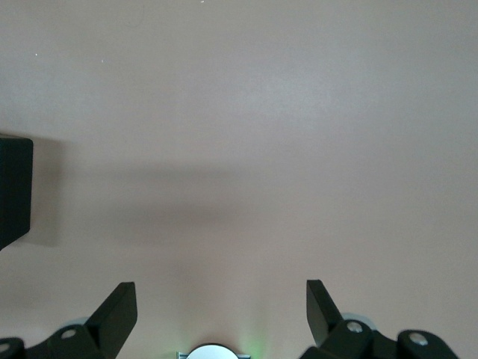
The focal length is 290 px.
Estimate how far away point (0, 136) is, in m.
0.57
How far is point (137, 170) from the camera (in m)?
0.65
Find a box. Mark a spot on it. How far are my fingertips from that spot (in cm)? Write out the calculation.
Where the fingertips would meet: pixel (221, 286), depth ≈ 16.4 cm
Box: pixel (15, 187), depth ≈ 60.1 cm
Forward = object depth − fingertip depth = 60.1 − 16.4 = 43.7 cm
Right of the fingertips ≈ -46.3 cm
Down from the fingertips ≈ -4.6 cm
Total distance = √(forward² + right² + down²) = √(43.7² + (-46.3)² + (-4.6)²) = 63.8 cm
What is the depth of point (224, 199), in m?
0.66
